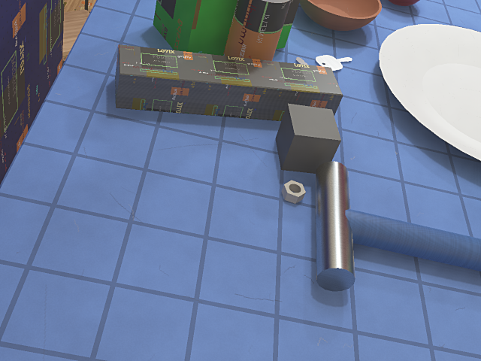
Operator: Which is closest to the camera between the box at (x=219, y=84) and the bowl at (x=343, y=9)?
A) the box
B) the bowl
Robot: A) the box
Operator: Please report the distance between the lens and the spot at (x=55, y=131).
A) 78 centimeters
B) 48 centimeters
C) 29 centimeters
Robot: B) 48 centimeters
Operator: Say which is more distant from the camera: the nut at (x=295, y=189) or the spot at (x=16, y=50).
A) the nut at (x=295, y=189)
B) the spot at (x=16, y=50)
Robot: B) the spot at (x=16, y=50)
